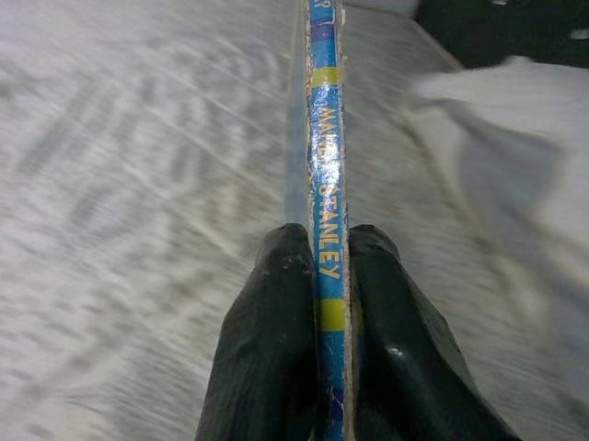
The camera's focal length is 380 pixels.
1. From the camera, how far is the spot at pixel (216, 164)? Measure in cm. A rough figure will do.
44 cm
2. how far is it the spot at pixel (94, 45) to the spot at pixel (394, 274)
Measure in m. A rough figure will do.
0.69 m
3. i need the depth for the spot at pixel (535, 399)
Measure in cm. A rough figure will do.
30 cm
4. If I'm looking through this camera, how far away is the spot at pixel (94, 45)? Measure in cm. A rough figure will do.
60 cm
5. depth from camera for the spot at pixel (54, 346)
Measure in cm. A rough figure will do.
25 cm
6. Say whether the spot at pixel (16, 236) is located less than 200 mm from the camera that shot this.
no
